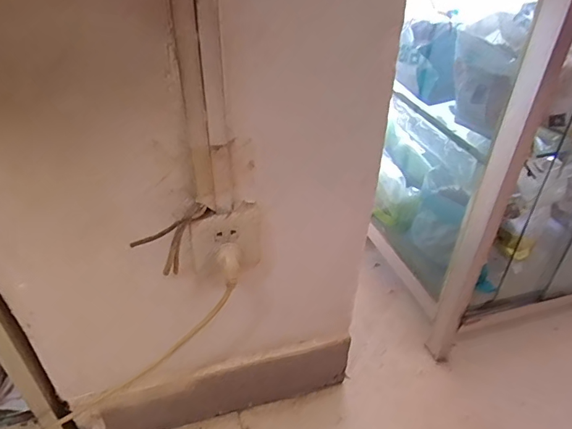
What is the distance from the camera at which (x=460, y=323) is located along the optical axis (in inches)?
32.73

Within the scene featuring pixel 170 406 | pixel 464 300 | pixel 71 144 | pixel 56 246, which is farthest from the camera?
pixel 464 300

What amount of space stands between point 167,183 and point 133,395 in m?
0.376

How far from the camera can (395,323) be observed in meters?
0.949

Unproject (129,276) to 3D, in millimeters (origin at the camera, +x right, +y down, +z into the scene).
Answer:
(-199, 79, 570)

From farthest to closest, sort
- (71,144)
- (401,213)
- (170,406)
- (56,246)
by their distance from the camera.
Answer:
(401,213) > (170,406) > (56,246) > (71,144)

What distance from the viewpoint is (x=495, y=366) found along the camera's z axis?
88.3 centimetres

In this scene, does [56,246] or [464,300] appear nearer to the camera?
[56,246]

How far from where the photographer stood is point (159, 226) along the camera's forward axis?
542mm

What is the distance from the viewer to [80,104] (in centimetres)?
45.2

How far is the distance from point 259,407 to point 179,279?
34.2cm

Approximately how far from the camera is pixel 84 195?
1.635 ft

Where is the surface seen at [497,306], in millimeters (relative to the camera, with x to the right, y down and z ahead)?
(396, 174, 848)

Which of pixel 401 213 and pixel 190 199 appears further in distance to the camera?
pixel 401 213

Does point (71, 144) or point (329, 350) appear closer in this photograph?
point (71, 144)

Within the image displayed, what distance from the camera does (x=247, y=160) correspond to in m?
0.527

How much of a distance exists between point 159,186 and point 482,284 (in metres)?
0.643

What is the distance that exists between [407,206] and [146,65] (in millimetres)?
644

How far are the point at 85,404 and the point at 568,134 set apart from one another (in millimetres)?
852

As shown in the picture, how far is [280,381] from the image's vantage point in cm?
78.4

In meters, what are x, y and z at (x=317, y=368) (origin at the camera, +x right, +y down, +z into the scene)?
(0.056, 0.277, 0.798)

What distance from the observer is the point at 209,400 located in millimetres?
742

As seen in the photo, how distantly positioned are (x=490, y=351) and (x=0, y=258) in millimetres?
867
